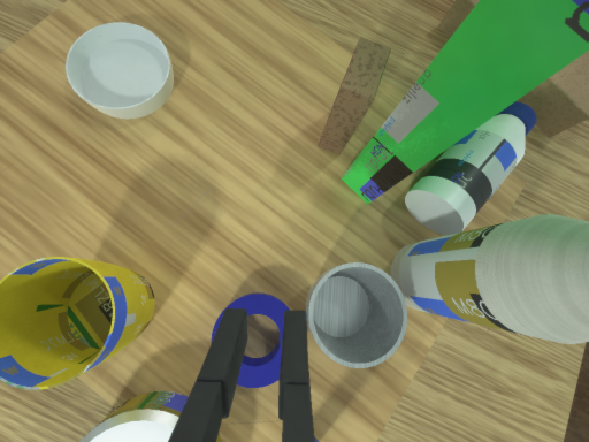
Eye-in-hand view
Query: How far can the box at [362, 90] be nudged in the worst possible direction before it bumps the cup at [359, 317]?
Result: 0.089 metres.
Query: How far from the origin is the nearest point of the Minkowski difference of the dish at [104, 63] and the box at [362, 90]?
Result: 0.124 metres.
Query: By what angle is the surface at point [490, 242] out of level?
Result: 90 degrees.
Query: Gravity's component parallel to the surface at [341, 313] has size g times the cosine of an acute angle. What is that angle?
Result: 90 degrees.
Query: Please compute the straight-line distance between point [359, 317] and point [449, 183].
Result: 0.112 metres.
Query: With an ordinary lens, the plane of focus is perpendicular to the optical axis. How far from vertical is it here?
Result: 78 degrees.
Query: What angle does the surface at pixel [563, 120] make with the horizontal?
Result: 90 degrees.
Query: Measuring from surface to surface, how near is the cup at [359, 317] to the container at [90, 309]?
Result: 0.098 metres.
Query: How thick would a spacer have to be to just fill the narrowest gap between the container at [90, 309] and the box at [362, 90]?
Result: 0.160 metres.
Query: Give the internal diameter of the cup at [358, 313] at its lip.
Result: 0.055 metres.
